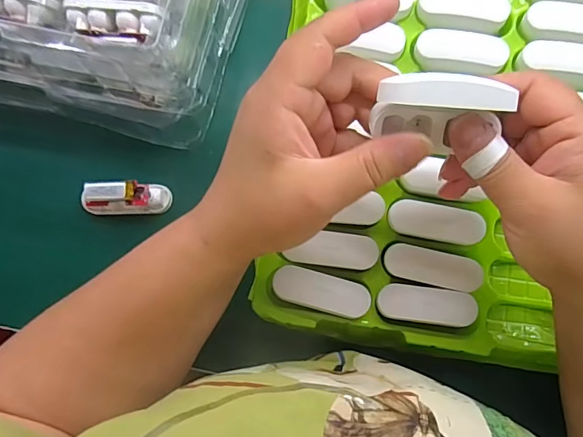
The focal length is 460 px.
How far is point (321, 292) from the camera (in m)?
0.305
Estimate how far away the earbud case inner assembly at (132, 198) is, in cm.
33.4
